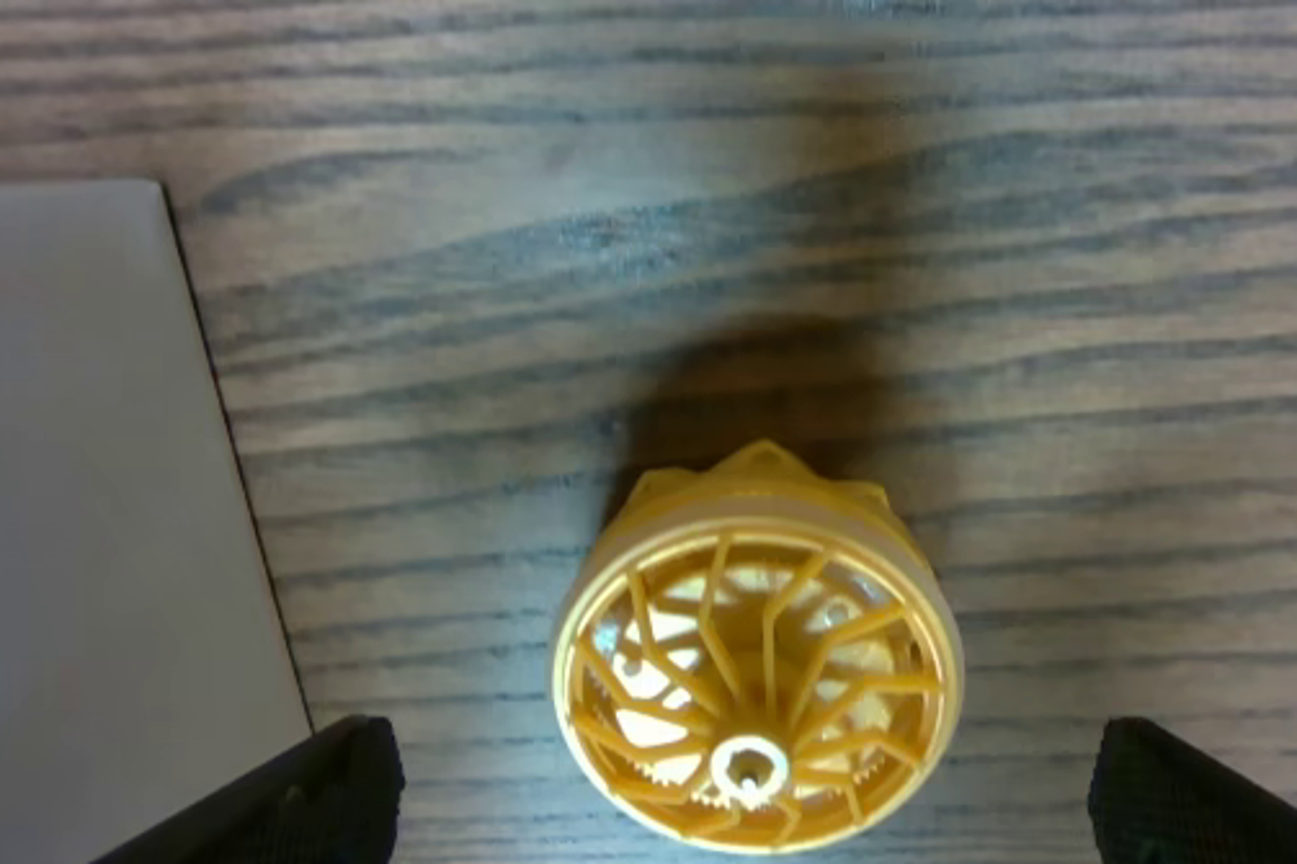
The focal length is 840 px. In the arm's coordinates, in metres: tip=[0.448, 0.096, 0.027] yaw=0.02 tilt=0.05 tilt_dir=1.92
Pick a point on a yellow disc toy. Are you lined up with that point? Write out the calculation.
Yellow disc toy: pixel (759, 653)
Where the gripper would land: (730, 767)
Offset right in the image ≈ 0.003 m
Offset up in the image ≈ 0.010 m
Image right, in the arm's axes = (cos(yaw), sin(yaw)) = (cos(0.02), sin(0.02)) = (1.000, 0.020)
Image up, in the arm's axes = (-sin(yaw), cos(yaw)) = (-0.020, 1.000)
Move = offset right × image right + offset up × image up = 0.003 × (1.000, 0.020) + 0.010 × (-0.020, 1.000) = (0.003, 0.010) m
New position = tip + move = (0.448, 0.096) + (0.003, 0.010) = (0.451, 0.106) m
Distance to move = √(0.003² + 0.010²) = 0.010 m
Lined up (within 0.02 m)? 0.010 < 0.02, so yes
